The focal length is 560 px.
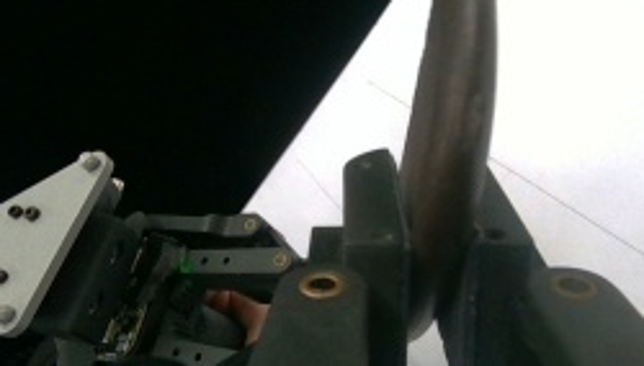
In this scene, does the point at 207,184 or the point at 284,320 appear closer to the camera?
the point at 284,320

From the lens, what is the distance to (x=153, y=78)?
948mm

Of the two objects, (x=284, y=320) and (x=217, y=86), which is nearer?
(x=284, y=320)

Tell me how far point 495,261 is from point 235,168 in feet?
3.320

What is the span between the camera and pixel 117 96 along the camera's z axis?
0.937 meters

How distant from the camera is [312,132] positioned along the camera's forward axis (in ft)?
1.712

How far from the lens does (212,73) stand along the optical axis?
981 mm

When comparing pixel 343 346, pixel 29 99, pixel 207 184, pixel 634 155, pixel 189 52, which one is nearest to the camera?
pixel 343 346

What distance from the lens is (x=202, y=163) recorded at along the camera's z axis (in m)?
1.040

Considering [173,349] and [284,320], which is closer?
[284,320]

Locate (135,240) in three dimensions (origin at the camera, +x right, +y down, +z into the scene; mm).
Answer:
(-75, 23, 231)

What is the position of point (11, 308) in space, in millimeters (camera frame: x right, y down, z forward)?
(-99, 40, 187)

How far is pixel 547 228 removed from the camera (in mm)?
281

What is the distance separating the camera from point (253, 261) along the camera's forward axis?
0.695ft

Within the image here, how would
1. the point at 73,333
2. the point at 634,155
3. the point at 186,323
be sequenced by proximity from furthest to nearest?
1. the point at 634,155
2. the point at 186,323
3. the point at 73,333

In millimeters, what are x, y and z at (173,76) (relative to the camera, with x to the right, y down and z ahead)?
(-249, -181, 960)

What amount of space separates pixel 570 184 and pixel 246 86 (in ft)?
2.615

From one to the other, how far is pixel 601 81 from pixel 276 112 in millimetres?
800

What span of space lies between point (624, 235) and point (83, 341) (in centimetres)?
23.1

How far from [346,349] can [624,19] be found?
0.307 m

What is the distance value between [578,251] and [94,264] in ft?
0.699

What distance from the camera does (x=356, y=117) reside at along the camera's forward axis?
0.475 meters

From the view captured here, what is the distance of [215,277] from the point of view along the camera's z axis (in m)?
0.217
